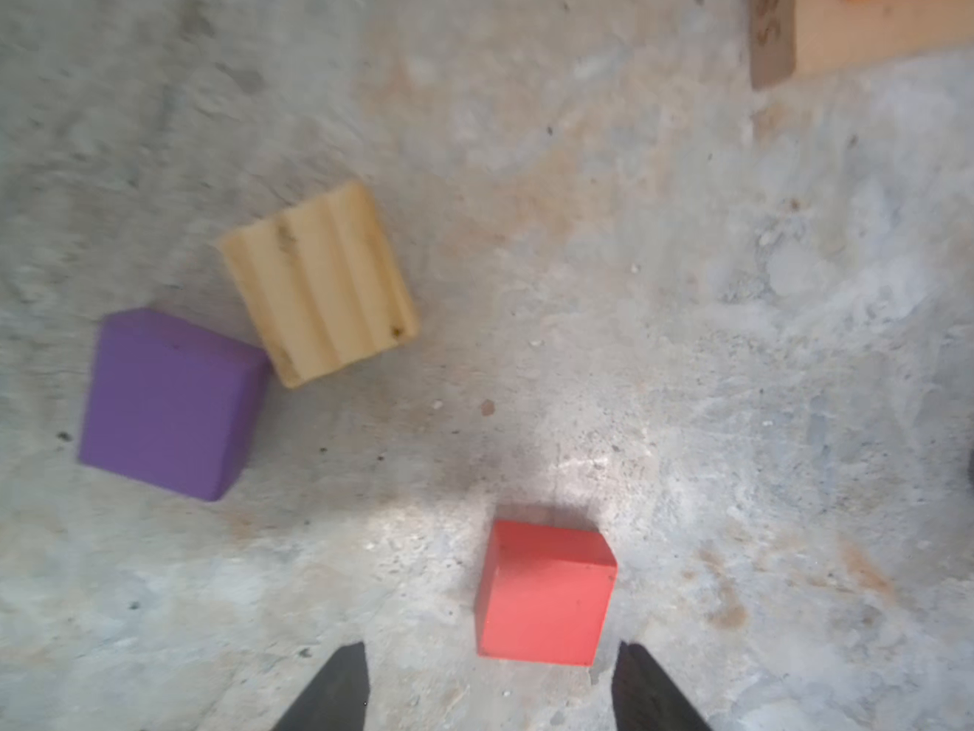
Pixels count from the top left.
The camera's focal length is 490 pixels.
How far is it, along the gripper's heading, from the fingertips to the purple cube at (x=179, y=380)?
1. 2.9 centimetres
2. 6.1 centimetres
1.
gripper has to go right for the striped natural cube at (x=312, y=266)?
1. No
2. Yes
1.
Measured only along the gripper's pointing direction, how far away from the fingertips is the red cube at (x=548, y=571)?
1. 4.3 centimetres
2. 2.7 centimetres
2.
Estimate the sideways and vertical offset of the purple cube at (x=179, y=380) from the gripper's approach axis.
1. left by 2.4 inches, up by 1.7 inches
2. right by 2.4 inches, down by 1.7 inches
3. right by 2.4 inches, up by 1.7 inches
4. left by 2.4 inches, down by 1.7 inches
1.
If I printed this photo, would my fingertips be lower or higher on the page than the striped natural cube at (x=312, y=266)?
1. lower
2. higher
1.
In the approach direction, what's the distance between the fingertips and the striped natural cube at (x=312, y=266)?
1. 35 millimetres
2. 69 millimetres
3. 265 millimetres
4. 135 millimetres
1.
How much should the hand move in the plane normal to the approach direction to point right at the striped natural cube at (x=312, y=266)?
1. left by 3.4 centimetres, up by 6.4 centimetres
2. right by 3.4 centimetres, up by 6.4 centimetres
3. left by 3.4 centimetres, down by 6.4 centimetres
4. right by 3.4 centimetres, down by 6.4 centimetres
1.
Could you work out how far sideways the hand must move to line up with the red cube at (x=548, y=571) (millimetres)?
Right by 15 millimetres
